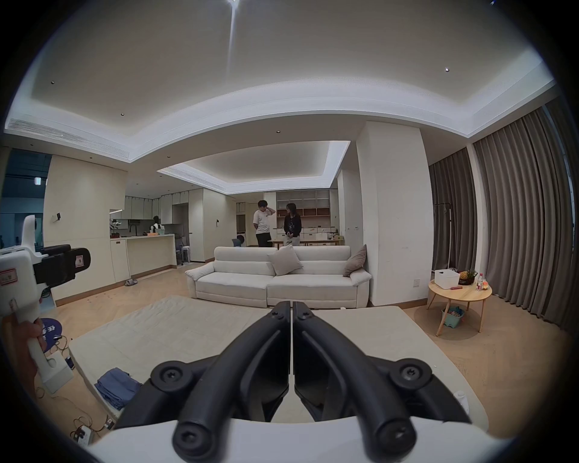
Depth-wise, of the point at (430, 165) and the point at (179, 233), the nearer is the point at (430, 165).
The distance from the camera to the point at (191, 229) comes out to 5.0 m.
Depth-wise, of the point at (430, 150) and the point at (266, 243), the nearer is the point at (430, 150).
